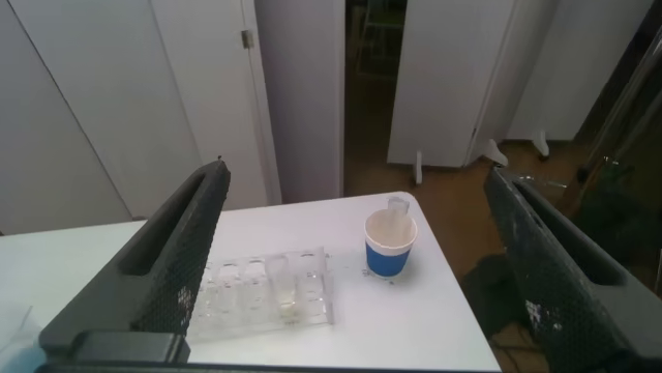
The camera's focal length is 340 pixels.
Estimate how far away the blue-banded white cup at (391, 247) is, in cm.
51.3
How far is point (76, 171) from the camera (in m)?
1.312
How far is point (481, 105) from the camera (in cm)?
149.0
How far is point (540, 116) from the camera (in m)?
1.810
